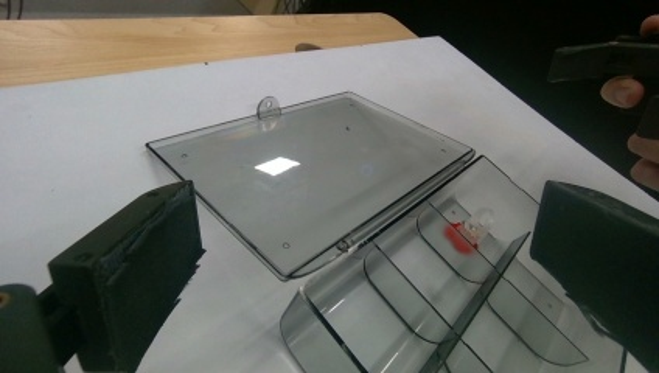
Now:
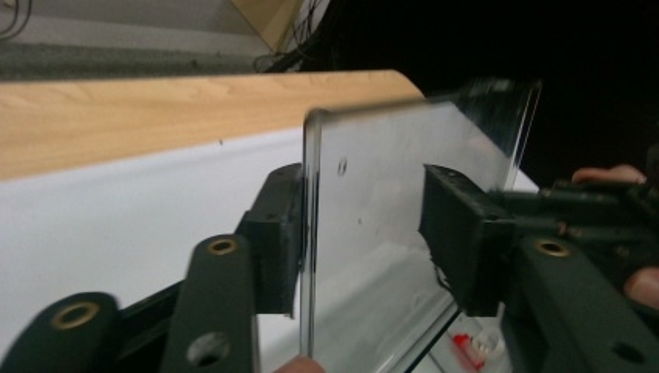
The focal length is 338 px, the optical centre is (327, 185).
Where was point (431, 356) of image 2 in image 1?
[423, 238]
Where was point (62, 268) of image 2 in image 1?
[60, 156]
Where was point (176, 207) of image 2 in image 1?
[165, 114]
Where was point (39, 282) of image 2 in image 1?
[40, 166]
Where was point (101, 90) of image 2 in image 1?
[87, 27]
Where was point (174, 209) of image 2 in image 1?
[163, 115]
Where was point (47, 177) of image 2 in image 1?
[39, 87]
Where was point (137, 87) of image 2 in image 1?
[122, 25]
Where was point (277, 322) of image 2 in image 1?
hidden
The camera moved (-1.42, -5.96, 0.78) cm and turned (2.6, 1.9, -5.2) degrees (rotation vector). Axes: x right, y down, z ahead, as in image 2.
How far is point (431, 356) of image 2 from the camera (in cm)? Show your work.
In image 1: (423, 238)
Lens distortion: small
Without the rotation = (423, 238) rotated by (-2.6, -1.9, 5.2) degrees = (406, 261)
Shift in y = 261 - 356 = -95 px
Pixels from centre = 261 - 185 = 76 px
Depth = (focal length × move down - pixels from centre × move ahead) / shift = (338 × (-5.96) - 76 × 0.78) / (-95) = (-2014.48 - 59.28) / (-95) = -2073.76 / (-95) = 21.8 cm
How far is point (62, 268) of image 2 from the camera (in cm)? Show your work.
In image 1: (60, 156)
Lens distortion: small
Without the rotation = (60, 156) rotated by (-2.6, -1.9, 5.2) degrees = (46, 146)
Shift in y = 146 - 268 = -122 px
Pixels from centre = 146 - 185 = -39 px
Depth = (focal length × move down - pixels from centre × move ahead) / shift = (338 × (-5.96) - (-39) × 0.78) / (-122) = (-2014.48 - (-30.42)) / (-122) = -1984.06 / (-122) = 16.3 cm
